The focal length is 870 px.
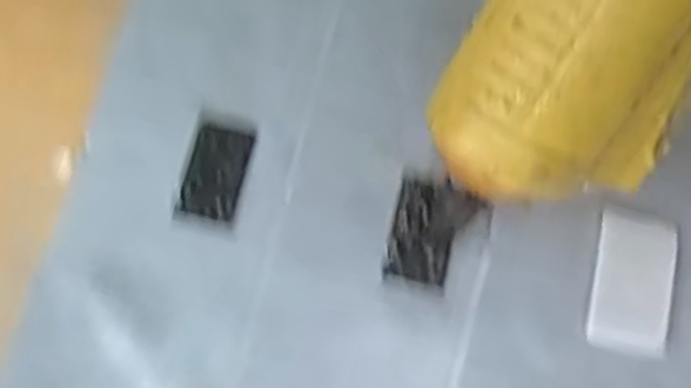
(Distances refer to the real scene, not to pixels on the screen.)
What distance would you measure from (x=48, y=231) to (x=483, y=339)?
0.367 ft

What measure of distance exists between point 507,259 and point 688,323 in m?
0.047

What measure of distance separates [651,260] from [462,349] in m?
0.052

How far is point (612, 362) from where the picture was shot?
21.1 centimetres

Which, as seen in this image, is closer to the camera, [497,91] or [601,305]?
[497,91]

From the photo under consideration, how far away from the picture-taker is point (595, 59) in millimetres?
170

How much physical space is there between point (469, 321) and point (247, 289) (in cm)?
5.5

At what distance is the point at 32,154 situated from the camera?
22.4cm

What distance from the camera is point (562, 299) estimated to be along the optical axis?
0.214 metres

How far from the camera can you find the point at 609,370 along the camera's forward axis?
0.691ft

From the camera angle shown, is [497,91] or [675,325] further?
[675,325]

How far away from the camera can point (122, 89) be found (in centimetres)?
23.1

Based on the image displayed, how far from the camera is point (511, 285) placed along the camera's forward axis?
0.214 m

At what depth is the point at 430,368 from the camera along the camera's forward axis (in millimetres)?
211

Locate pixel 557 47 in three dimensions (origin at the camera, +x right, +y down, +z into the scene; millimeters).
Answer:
(42, -29, 171)

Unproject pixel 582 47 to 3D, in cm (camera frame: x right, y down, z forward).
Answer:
(4.6, -2.9, 17.0)

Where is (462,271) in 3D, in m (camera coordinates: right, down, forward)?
(0.029, 0.019, 0.216)

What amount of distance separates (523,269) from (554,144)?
45 millimetres

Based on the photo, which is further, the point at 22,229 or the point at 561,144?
the point at 22,229

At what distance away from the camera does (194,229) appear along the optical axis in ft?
0.724

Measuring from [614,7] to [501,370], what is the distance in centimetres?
9.1
